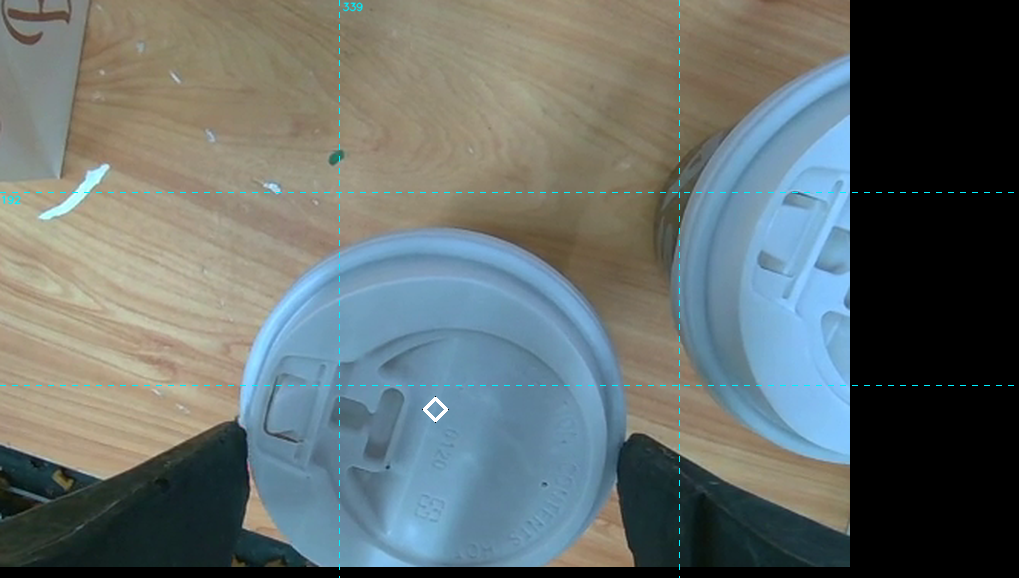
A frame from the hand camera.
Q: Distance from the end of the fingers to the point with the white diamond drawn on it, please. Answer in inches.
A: 0.5
